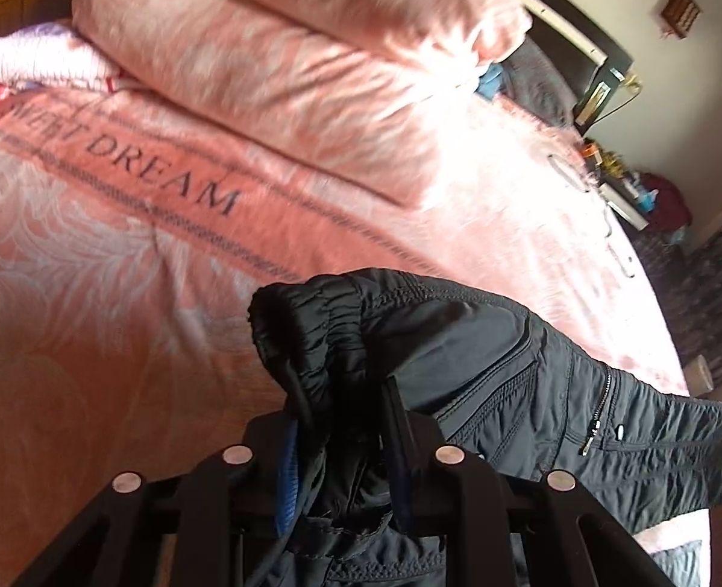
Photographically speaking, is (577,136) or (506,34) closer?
(506,34)

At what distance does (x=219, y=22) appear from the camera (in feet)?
1.121

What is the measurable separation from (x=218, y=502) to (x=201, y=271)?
0.281m

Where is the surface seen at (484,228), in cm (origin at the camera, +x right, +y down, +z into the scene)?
(19.9, -10.2, 56.5)

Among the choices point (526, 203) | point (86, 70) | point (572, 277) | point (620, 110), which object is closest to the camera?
point (86, 70)

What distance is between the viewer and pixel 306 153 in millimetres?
433

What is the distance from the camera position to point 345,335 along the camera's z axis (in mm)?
122

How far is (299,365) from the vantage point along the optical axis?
0.109 metres

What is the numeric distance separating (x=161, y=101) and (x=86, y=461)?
459 millimetres

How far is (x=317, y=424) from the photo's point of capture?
0.108 m

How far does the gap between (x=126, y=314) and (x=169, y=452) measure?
117mm

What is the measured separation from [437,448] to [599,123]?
2145mm

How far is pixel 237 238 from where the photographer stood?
34.5cm

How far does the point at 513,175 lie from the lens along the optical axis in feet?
2.516

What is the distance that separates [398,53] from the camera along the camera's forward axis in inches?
14.74

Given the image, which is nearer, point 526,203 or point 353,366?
point 353,366

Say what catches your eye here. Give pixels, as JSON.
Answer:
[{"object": "black quilted pants", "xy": [510, 380]}]

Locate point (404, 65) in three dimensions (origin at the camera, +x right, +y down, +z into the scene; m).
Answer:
(0.058, -0.284, 0.399)
